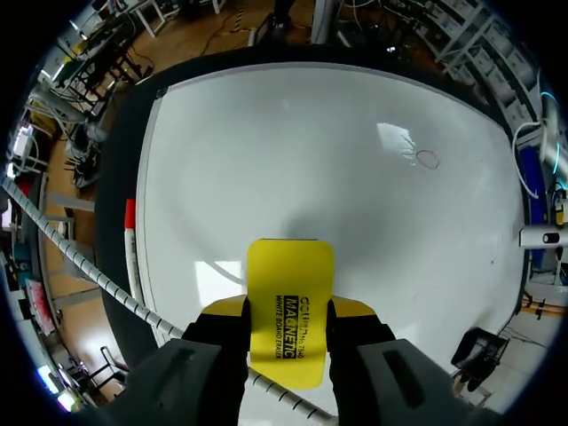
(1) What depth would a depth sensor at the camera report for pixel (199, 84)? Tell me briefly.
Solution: Depth: 7.6 inches.
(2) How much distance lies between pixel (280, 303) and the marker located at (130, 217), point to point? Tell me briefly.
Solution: 8.6 inches or so.
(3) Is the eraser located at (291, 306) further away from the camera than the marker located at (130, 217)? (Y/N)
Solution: N
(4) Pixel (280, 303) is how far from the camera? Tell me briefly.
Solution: Roughly 3.6 inches from the viewpoint.
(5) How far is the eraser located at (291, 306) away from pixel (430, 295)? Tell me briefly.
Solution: Estimated: 8.3 inches.
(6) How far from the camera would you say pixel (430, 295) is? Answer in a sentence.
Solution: That's 6.9 inches.
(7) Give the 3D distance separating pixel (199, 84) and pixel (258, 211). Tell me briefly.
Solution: roughly 8.2 inches
